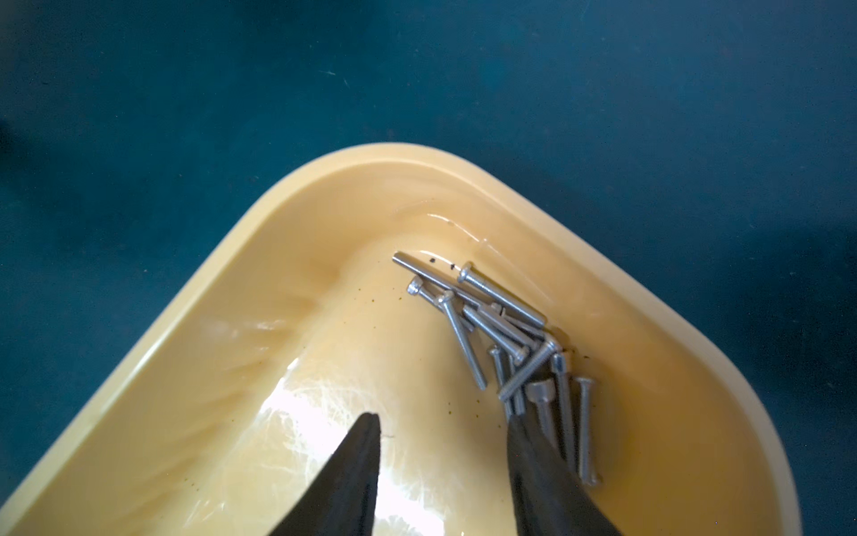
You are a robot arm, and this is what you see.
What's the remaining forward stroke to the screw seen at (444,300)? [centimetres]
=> 5.7
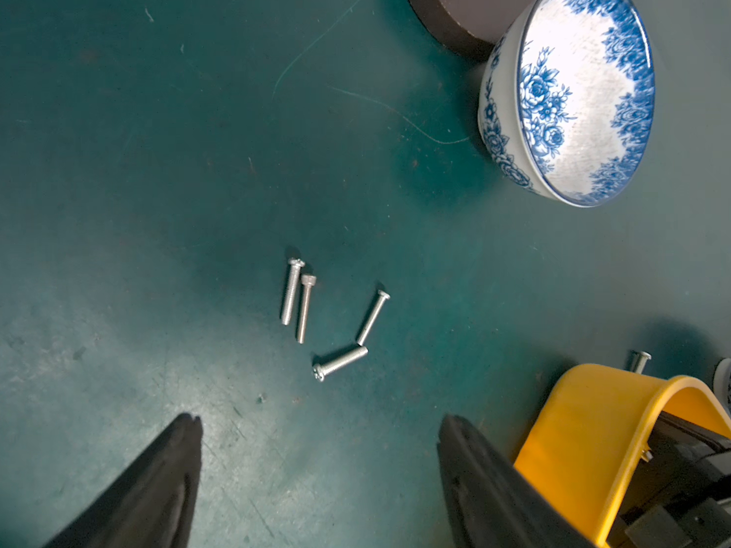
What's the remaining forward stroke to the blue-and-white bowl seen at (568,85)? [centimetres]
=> 18.1
